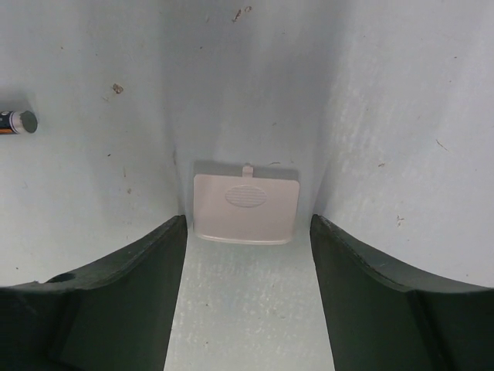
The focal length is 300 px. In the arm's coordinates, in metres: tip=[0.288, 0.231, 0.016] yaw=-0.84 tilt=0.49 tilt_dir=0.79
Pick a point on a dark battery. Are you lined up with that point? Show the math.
Dark battery: pixel (14, 123)
Where the gripper would land: (248, 220)
Offset right in the image ~ -0.095 m
Offset up in the image ~ 0.051 m
Image right, in the arm's axes = (cos(yaw), sin(yaw)) = (cos(-0.84), sin(-0.84)) = (0.667, -0.745)
Image up, in the arm's axes = (-sin(yaw), cos(yaw)) = (0.745, 0.667)
Move = offset right * image right + offset up * image up = -0.095 * (0.667, -0.745) + 0.051 * (0.745, 0.667) = (-0.025, 0.105) m
Target = tip + move = (0.288, 0.231) + (-0.025, 0.105) = (0.263, 0.336) m
Length of the move = sqrt((-0.025)**2 + 0.105**2) = 0.108 m
Lined up (within 0.02 m)? 0.108 >= 0.02, so no
